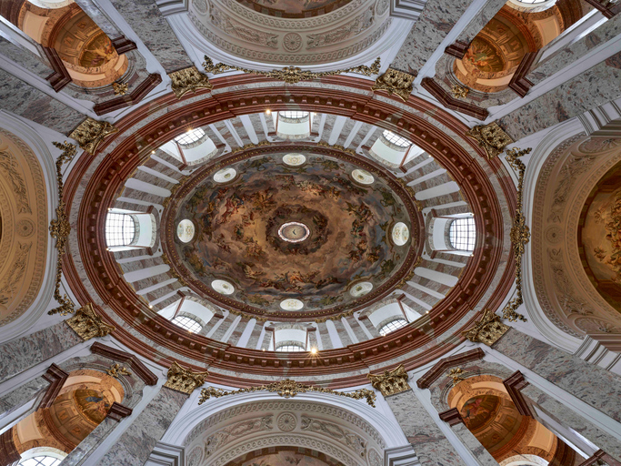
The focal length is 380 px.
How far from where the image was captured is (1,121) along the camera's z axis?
10527 mm

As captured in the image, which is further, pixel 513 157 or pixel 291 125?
pixel 291 125

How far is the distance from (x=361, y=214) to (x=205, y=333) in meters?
12.7

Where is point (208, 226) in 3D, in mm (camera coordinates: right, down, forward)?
(-6942, -459, 25394)

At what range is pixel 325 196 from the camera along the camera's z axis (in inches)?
1039

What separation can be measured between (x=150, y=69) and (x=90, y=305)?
31.8ft

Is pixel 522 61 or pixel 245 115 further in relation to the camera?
pixel 245 115

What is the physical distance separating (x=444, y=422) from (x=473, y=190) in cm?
923

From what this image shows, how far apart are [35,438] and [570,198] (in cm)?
2325

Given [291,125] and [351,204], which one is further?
[351,204]

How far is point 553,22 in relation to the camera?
13.0m

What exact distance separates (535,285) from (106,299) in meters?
17.8

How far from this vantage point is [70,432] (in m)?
16.1

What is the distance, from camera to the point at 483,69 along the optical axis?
14105 mm

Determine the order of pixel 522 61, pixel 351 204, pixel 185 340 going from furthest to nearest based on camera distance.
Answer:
pixel 351 204 → pixel 185 340 → pixel 522 61

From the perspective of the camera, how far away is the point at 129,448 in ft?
40.4

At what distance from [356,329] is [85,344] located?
1361 cm

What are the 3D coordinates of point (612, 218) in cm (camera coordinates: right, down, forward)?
(1136, -53, 1467)

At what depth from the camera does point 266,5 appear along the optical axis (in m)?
14.1

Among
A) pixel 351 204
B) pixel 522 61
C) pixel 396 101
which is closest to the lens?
pixel 522 61

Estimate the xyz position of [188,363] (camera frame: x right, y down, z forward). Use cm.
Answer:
(-559, 598, 1708)

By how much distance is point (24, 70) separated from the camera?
9.92 meters

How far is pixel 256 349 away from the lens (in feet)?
64.6
